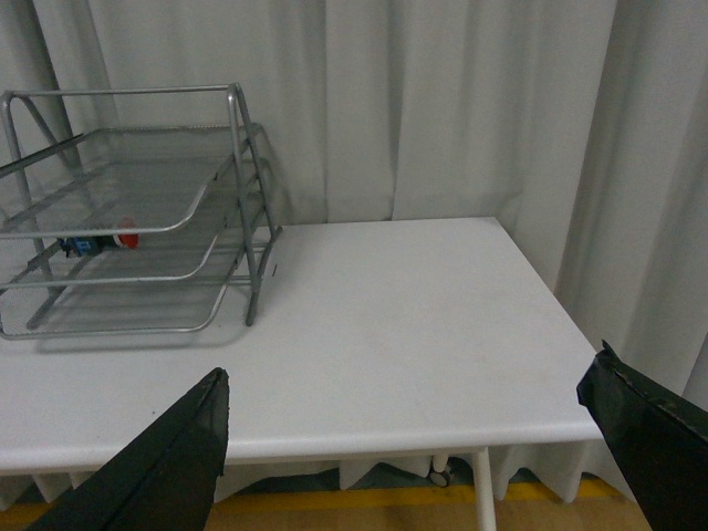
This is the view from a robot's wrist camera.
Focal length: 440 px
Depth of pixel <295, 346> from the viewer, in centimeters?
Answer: 50.8 centimeters.
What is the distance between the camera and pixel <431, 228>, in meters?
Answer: 0.771 meters.
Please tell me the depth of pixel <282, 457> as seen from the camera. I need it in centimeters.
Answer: 39.0 centimeters.
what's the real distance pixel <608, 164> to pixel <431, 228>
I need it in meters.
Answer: 0.304 meters.
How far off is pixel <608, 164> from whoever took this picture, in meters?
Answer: 0.716 meters.
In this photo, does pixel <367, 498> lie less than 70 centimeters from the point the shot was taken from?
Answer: Nope.
